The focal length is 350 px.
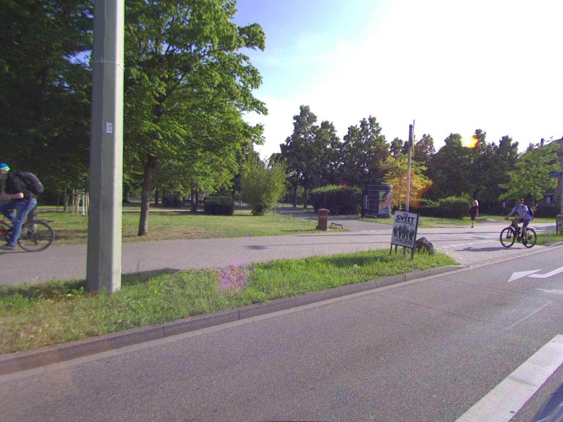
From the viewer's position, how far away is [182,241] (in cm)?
998

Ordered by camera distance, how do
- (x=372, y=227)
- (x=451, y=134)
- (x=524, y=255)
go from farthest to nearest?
(x=451, y=134)
(x=372, y=227)
(x=524, y=255)

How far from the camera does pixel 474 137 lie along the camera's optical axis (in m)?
54.4

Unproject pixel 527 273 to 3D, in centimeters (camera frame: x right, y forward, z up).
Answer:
(565, 783, -138)

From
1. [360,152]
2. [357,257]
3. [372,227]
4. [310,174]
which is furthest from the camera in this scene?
[360,152]

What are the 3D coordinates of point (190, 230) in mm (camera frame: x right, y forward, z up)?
(-3492, 13552, -706)

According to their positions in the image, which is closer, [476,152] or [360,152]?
[360,152]

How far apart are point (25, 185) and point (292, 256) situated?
5.81 m

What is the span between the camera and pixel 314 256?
8.01 metres

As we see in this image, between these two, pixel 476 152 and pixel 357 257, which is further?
pixel 476 152

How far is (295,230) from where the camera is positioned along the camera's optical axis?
14.2m

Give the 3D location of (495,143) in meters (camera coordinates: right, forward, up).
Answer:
(33.40, 53.31, 10.11)

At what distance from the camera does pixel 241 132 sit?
1174 centimetres

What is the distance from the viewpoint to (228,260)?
7609mm

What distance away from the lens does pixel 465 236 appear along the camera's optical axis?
15015 millimetres

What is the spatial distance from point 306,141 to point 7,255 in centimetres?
4625

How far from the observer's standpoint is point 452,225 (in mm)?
21878

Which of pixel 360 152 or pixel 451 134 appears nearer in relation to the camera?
pixel 360 152

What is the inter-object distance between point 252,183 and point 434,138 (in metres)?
36.8

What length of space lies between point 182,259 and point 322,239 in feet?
18.2

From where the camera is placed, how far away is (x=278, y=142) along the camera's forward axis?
48516mm

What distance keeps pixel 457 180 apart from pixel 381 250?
52437mm

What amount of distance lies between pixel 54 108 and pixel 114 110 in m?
5.48
